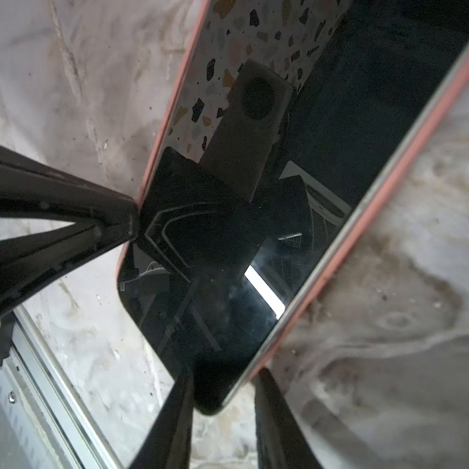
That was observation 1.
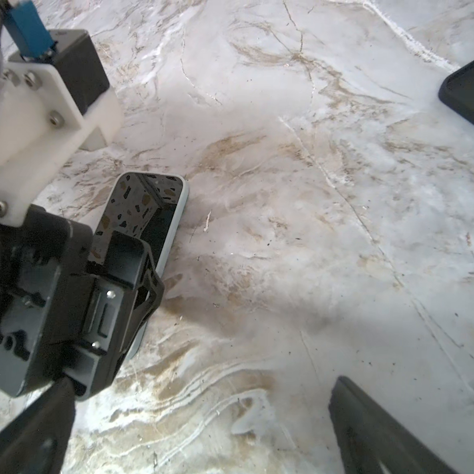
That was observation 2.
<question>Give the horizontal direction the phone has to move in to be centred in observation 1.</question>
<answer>Left</answer>
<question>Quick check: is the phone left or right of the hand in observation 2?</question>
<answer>Left</answer>
